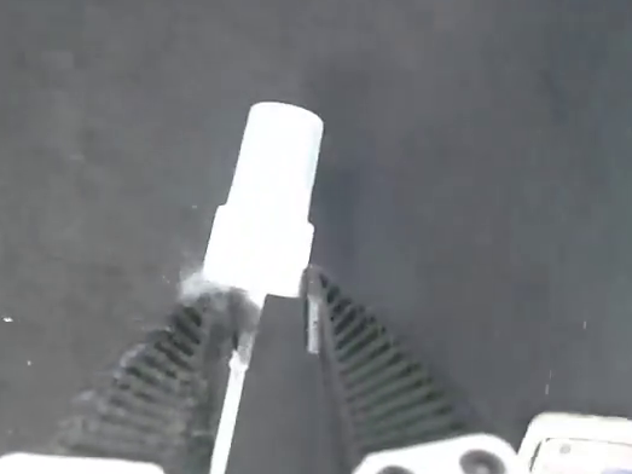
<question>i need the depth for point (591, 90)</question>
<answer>17.3cm</answer>
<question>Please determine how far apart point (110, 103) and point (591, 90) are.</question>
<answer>14.5cm</answer>
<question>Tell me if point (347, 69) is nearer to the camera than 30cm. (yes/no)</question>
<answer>Yes</answer>
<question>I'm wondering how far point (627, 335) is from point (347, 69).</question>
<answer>14.2cm</answer>
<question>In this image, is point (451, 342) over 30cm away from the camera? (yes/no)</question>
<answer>No</answer>
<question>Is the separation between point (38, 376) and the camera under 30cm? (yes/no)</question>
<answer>Yes</answer>
